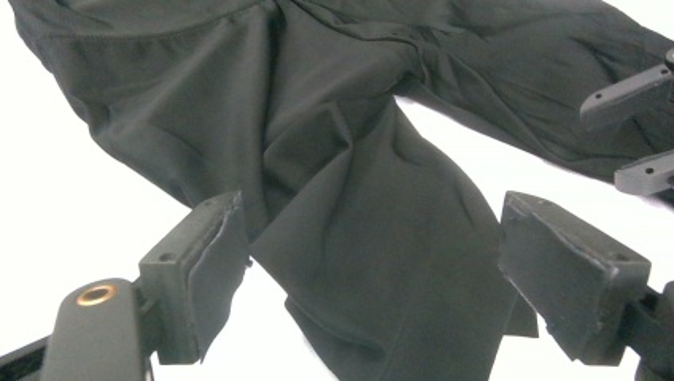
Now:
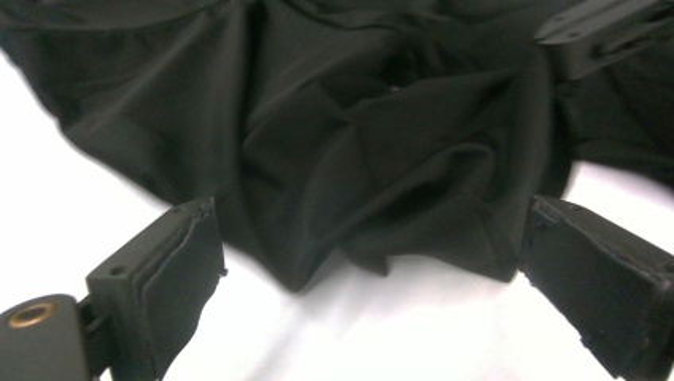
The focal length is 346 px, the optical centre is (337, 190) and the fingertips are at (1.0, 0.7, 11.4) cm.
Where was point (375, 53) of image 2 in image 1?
[392, 65]
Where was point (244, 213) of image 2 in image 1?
[264, 220]
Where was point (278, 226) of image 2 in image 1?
[294, 232]
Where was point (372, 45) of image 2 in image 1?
[389, 57]
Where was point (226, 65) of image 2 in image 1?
[248, 74]
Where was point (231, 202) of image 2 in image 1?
[254, 211]
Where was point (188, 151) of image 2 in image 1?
[212, 158]
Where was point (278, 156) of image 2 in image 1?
[298, 167]
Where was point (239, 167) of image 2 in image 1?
[260, 176]
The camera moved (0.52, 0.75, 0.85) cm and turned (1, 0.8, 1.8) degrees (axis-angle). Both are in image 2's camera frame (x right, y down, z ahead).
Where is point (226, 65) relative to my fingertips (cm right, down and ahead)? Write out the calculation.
Same point in image 1: (248, 74)
Lens distortion: small
Without the rotation = (248, 74) rotated by (-1, -0.8, -1.8) degrees = (240, 83)
Disparity in y = 83 - 65 = 18 px
Pixels from centre = 83 - 190 = -107 px
Depth = (focal length · move down - pixels from centre · move ahead) / disparity = (346 · 0.75 - (-107) · 0.85) / 18 = (259.5 - (-90.95)) / 18 = 350.45 / 18 = 19.5 cm
Right of the camera = (x - centre x) · depth / focal length = (226 - 337) · 19.5 / 346 = -6.3 cm
Down from the camera = (y - centre y) · depth / focal length = (65 - 190) · 19.5 / 346 = -7.0 cm
From the fingertips = (right, down, depth) - fingertips = (-6.3, -7.0, 19.5) - (1.0, 0.7, 11.4) = (-7.3, -7.7, 8.1) cm
Between the fingers? no
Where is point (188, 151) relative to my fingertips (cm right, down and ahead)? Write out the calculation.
Same point in image 1: (212, 158)
Lens distortion: small
Without the rotation = (212, 158) rotated by (-1, -0.8, -1.8) degrees = (206, 168)
Disparity in x = 206 - 188 = 18 px
Pixels from centre = 206 - 337 = -131 px
Depth = (focal length · move right - pixels from centre · move ahead) / disparity = (346 · 0.52 - (-131) · 0.85) / 18 = (179.92 - (-111.35)) / 18 = 291.27 / 18 = 16.2 cm
Right of the camera = (x - centre x) · depth / focal length = (188 - 337) · 16.2 / 346 = -7.0 cm
Down from the camera = (y - centre y) · depth / focal length = (151 - 190) · 16.2 / 346 = -1.8 cm
From the fingertips = (right, down, depth) - fingertips = (-7.0, -1.8, 16.2) - (1.0, 0.7, 11.4) = (-8.0, -2.5, 4.8) cm
Between the fingers? no
